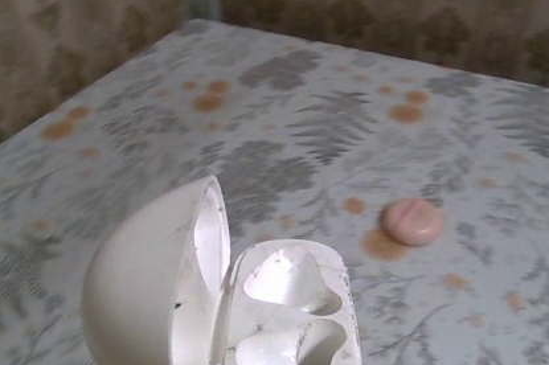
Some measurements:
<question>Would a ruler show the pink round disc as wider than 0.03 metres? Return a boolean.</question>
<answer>True</answer>
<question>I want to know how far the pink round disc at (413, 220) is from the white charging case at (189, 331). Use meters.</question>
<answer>About 0.400 metres.</answer>
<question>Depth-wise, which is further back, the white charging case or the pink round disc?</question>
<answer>The pink round disc.</answer>
